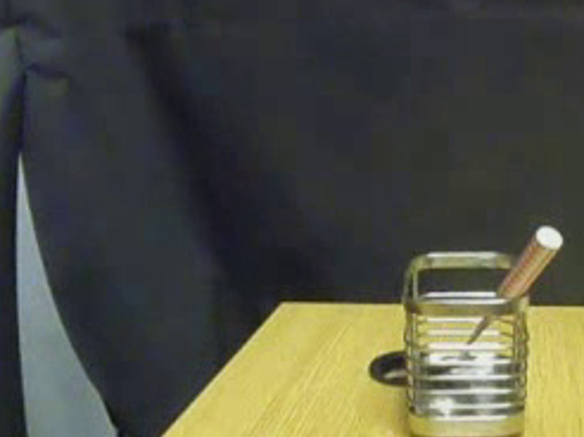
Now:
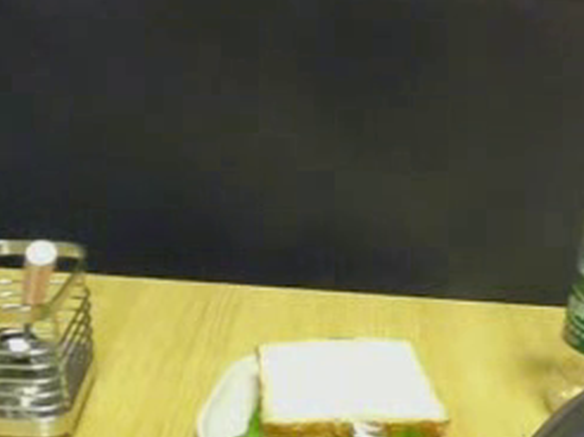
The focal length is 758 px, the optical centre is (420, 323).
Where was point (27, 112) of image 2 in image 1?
[363, 150]
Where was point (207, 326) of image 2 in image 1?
out of view
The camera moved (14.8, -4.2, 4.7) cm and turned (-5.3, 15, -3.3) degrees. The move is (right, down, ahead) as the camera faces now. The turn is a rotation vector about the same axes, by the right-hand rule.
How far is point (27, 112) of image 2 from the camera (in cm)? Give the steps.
In image 1: (363, 150)
Lens distortion: too large to triangulate
Estimated depth ≈ 64.1 cm
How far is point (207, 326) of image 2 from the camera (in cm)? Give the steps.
In image 1: out of view, so can't triangulate
Estimated depth ≈ 55.9 cm
